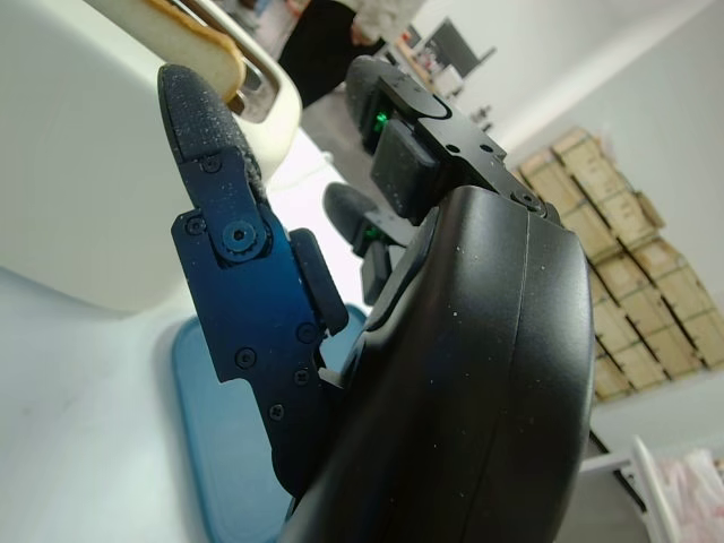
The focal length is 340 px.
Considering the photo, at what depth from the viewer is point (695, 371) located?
7.511 feet

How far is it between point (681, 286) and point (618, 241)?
0.48 m

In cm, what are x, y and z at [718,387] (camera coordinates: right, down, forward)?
(248.0, 81.5, 221.8)

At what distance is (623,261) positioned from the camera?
2442 mm

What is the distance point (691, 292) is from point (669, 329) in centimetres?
29.6

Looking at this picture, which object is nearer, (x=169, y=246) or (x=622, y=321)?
(x=169, y=246)

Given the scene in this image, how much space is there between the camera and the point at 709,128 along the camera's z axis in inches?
83.53

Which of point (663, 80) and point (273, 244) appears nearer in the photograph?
point (273, 244)

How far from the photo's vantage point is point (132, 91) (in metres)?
0.13

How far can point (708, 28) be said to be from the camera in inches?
80.18

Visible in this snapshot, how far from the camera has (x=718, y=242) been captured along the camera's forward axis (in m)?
2.16

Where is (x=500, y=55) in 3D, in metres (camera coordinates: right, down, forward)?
(1.294, -1.849, 2.970)

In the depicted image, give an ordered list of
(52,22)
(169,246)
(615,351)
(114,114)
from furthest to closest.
(615,351)
(169,246)
(114,114)
(52,22)

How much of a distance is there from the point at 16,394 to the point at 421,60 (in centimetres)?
372.3

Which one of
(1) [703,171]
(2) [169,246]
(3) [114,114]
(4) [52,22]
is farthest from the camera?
(1) [703,171]

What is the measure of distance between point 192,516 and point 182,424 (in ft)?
0.17

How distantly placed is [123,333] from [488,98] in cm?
356.6

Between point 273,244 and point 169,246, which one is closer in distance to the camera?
point 273,244

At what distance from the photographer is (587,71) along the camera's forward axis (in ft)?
8.66

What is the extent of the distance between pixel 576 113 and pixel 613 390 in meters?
2.13

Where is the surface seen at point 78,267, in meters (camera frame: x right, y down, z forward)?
(-0.153, 0.000, 0.189)

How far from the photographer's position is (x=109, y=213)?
0.545 feet

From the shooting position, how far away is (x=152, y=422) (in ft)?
0.68
